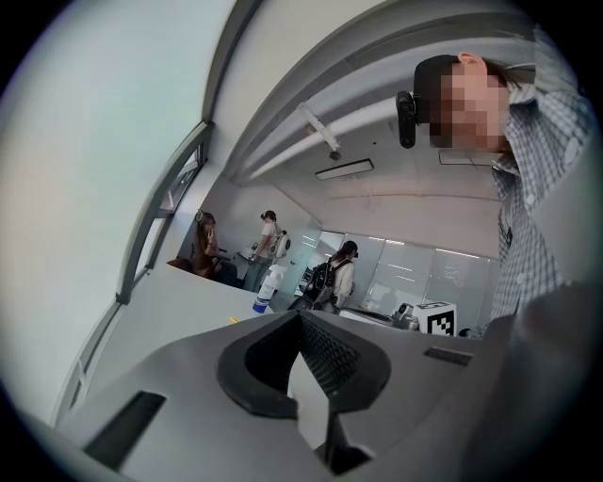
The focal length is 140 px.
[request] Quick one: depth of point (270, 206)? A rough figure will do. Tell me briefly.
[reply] The picture puts point (270, 206) at a depth of 3.3 m.
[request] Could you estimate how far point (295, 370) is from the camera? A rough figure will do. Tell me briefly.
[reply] Looking through the camera, point (295, 370) is about 0.3 m away.
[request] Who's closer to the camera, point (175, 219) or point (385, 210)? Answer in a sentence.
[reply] From the camera's viewpoint, the closer of point (175, 219) and point (385, 210) is point (175, 219).
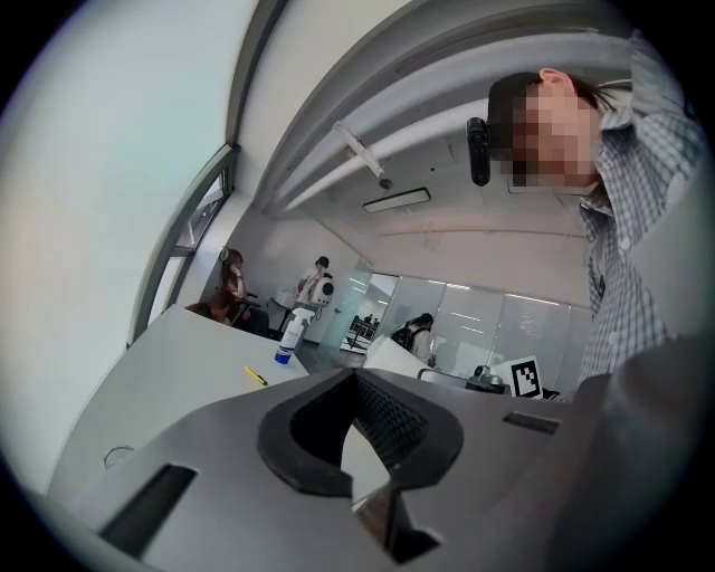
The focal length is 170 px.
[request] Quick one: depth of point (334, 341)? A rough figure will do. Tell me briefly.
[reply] The picture puts point (334, 341) at a depth of 3.9 m.
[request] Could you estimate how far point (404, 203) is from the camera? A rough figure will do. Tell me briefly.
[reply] Looking through the camera, point (404, 203) is about 2.3 m away.
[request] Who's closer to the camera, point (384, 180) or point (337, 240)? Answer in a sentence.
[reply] From the camera's viewpoint, the closer of point (384, 180) and point (337, 240) is point (384, 180).
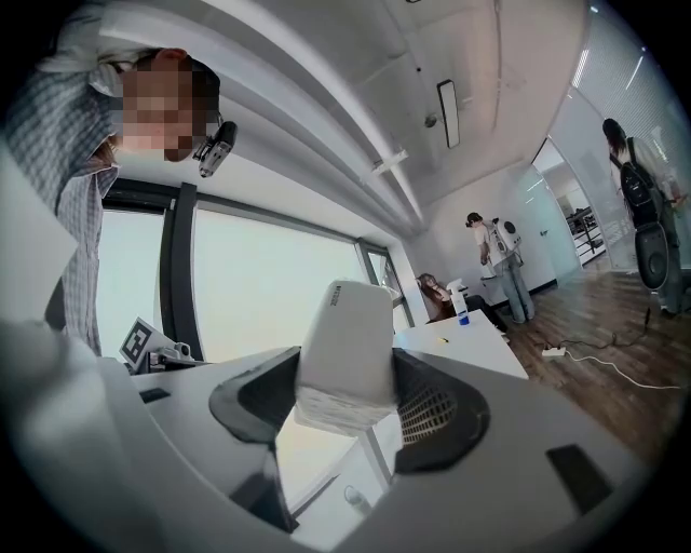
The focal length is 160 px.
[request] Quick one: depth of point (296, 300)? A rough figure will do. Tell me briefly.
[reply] The picture puts point (296, 300) at a depth of 1.0 m.
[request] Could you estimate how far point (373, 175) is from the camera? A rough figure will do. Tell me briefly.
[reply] Looking through the camera, point (373, 175) is about 1.2 m away.
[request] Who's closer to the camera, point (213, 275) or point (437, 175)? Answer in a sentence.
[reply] From the camera's viewpoint, the closer of point (213, 275) and point (437, 175) is point (213, 275).
